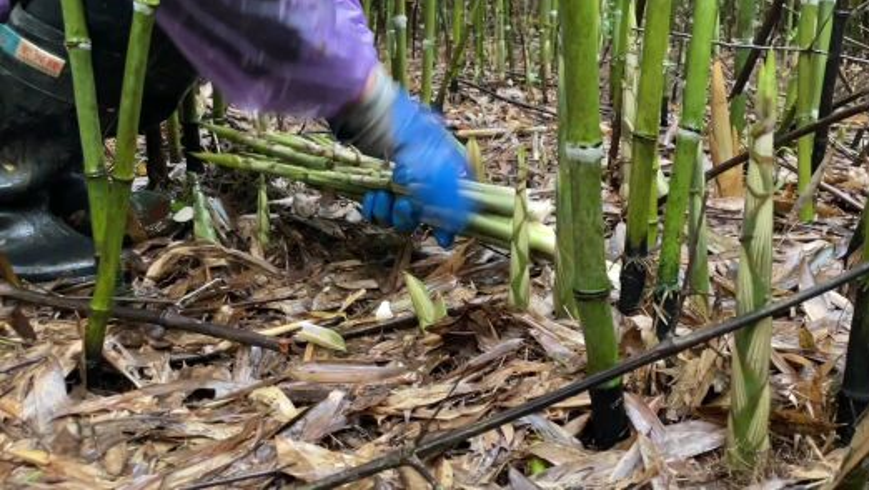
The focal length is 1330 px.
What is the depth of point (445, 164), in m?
1.254
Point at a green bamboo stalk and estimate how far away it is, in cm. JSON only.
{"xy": [753, 289], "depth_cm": 86.4}
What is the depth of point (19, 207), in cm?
128.8
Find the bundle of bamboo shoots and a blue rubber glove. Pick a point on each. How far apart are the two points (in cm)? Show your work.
Bundle of bamboo shoots: at (370, 177), depth ≈ 132.3 cm
Blue rubber glove: at (412, 160), depth ≈ 124.6 cm
Gap in the image plane ≈ 5.1 cm
Depth gap = 132.3 − 124.6 = 7.7 cm
Distance = √(gap in the image plane² + depth gap²) = √(5.1² + 7.7²) = 9.2 cm
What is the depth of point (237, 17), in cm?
112.9
